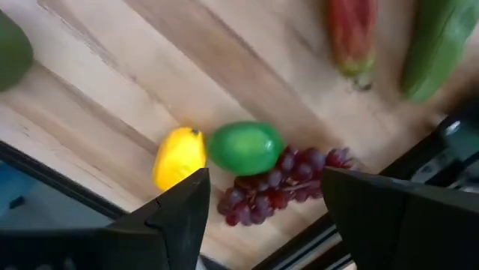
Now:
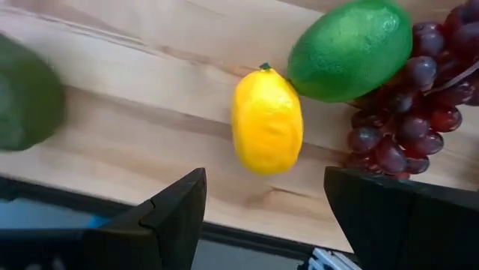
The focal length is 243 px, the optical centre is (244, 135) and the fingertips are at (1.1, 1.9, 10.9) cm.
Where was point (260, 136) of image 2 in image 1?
[171, 173]
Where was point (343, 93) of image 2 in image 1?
[233, 170]
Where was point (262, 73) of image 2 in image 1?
[191, 135]
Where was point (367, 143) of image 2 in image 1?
[234, 199]
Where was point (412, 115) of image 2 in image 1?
[264, 195]
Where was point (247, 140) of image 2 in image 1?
[162, 171]
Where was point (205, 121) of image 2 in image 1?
[140, 135]
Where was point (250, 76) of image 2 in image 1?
[183, 132]
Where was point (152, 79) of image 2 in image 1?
[113, 90]
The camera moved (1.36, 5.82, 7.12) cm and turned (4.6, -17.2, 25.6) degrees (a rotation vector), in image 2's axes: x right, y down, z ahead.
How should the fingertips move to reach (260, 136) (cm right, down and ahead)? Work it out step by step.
In image 1: (171, 173)
Lens distortion: small
With the camera's turn undone = (171, 173) rotated by (-4.6, 17.2, -25.6) degrees = (270, 203)
Shift in y = 203 - 136 = 67 px
Pixels from centre = 203 - 135 = 68 px
Depth = (focal length · move down - pixels from centre · move ahead) / shift = (243 · 5.82 - 68 · 7.12) / 67 = (1414.26 - 484.16) / 67 = 930.1 / 67 = 13.9 cm
Right of the camera = (x - centre x) · depth / focal length = (260 - 244) · 13.9 / 243 = 0.9 cm
Down from the camera = (y - centre y) · depth / focal length = (136 - 135) · 13.9 / 243 = 0.1 cm
Offset = (right, down, depth) - fingertips = (0.9, 0.1, 13.9) - (1.1, 1.9, 10.9) = (-0.2, -1.8, 3.0) cm
Between the fingers? no
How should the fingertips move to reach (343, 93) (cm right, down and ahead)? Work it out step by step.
In image 1: (233, 170)
Lens distortion: small
With the camera's turn undone = (233, 170) rotated by (-4.6, 17.2, -25.6) degrees = (327, 176)
Shift in y = 176 - 93 = 83 px
Pixels from centre = 176 - 135 = 41 px
Depth = (focal length · move down - pixels from centre · move ahead) / shift = (243 · 5.82 - 41 · 7.12) / 83 = (1414.26 - 291.92) / 83 = 1122.34 / 83 = 13.5 cm
Right of the camera = (x - centre x) · depth / focal length = (343 - 244) · 13.5 / 243 = 5.5 cm
Down from the camera = (y - centre y) · depth / focal length = (93 - 135) · 13.5 / 243 = -2.3 cm
Offset = (right, down, depth) - fingertips = (5.5, -2.3, 13.5) - (1.1, 1.9, 10.9) = (4.4, -4.2, 2.6) cm
Between the fingers? no
